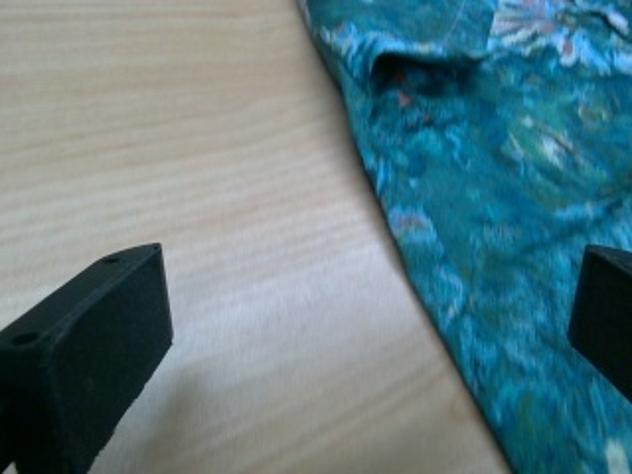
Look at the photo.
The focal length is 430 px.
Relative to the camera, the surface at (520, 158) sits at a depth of 17 cm.
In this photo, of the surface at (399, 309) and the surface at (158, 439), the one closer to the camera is the surface at (158, 439).
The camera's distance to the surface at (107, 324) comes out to 7 cm.
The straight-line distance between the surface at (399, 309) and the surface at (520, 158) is 9 cm.
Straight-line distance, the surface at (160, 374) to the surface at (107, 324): 4 cm.
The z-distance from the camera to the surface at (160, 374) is 11 cm.
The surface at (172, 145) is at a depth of 15 cm.
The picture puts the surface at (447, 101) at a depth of 18 cm.
